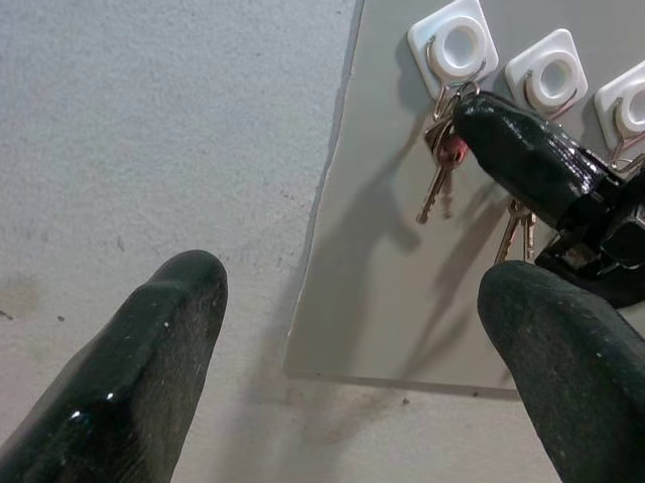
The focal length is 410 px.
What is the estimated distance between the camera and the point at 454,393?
0.285 m

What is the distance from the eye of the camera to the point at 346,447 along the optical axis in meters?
0.281

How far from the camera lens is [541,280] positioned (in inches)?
3.36

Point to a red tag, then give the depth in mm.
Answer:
(456,151), 211 mm

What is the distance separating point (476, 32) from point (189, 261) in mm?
190

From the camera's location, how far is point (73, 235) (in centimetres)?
20.3

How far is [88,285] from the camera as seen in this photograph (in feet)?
0.695

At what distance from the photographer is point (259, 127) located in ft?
0.680

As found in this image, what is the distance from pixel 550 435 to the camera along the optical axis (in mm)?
76

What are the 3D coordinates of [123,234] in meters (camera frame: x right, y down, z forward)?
(-0.104, -0.003, 0.208)

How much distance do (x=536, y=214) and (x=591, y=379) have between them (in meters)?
0.132

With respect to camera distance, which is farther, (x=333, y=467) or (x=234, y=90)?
(x=333, y=467)

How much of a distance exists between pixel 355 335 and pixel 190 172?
5.32 inches

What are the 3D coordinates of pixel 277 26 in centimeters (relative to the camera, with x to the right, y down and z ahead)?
(-2.4, -10.3, 19.6)

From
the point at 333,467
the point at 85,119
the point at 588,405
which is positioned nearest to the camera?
the point at 588,405

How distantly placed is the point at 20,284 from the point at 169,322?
187 mm

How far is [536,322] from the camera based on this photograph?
0.079m
